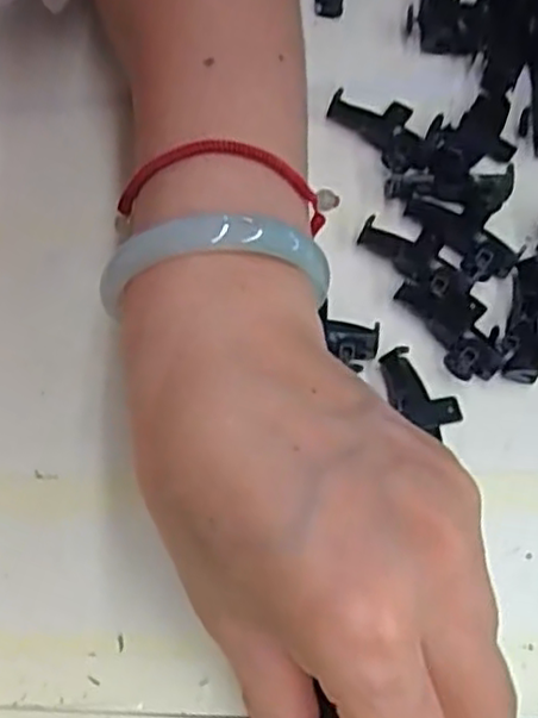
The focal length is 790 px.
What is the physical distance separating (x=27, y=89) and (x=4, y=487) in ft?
0.500

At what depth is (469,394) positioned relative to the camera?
26.2 centimetres

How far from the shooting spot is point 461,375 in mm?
261

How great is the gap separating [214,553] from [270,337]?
0.168 ft

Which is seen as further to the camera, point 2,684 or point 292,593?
point 2,684

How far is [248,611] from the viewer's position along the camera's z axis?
16.6 centimetres

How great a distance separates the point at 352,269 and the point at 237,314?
10.3 cm

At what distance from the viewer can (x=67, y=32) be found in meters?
0.295

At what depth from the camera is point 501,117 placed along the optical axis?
0.299m

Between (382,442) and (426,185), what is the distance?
13.7 cm

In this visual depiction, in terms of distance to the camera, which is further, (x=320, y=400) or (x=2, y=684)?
(x=2, y=684)

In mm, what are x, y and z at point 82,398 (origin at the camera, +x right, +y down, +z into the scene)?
(-62, 13, 257)

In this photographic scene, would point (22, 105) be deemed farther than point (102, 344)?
Yes

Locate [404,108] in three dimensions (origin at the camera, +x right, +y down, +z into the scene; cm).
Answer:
(4.9, -9.2, 30.1)

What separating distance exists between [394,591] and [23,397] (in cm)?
15.2

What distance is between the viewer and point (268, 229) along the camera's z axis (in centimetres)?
19.5

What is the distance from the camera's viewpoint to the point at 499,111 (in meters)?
0.298

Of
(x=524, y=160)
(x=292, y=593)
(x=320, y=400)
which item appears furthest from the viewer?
(x=524, y=160)

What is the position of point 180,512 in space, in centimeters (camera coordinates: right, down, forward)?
(-1.9, 3.4, 17.0)

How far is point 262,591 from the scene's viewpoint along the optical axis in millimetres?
159

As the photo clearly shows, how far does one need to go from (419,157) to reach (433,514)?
161 mm

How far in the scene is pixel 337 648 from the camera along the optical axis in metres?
0.150

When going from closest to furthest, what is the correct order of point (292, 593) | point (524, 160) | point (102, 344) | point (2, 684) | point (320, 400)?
point (292, 593), point (320, 400), point (2, 684), point (102, 344), point (524, 160)
